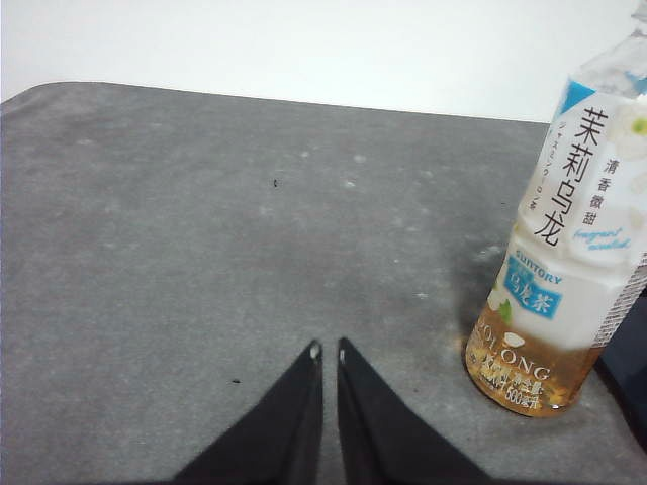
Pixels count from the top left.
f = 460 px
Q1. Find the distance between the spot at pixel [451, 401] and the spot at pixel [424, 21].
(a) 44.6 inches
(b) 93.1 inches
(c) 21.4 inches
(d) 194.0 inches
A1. c

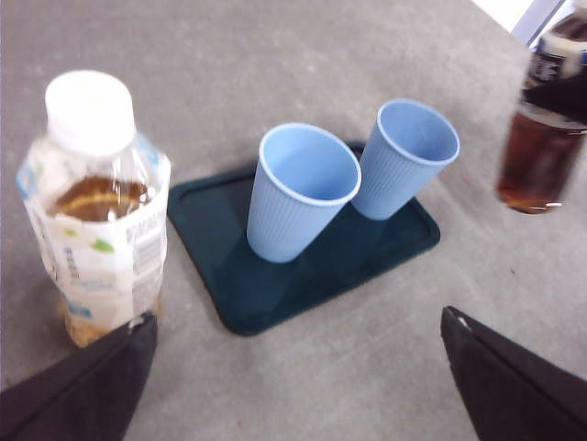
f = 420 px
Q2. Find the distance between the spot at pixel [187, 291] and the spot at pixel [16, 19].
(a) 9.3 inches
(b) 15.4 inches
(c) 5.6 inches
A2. b

